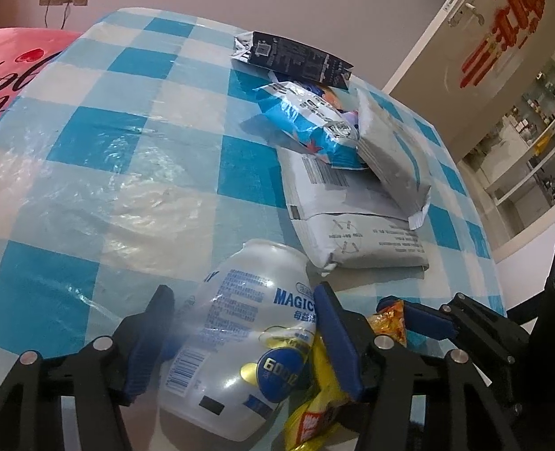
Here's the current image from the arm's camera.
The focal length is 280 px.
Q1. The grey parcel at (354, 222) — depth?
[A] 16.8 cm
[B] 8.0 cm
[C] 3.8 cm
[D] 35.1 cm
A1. A

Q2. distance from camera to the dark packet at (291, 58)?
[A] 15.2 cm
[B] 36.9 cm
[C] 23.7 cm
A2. C

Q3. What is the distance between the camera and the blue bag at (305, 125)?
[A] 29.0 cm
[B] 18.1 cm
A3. B

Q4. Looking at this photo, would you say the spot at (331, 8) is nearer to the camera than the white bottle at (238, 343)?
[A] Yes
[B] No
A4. B

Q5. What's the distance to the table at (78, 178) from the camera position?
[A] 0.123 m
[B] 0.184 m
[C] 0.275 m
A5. A

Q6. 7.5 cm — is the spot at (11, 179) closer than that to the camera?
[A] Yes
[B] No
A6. B

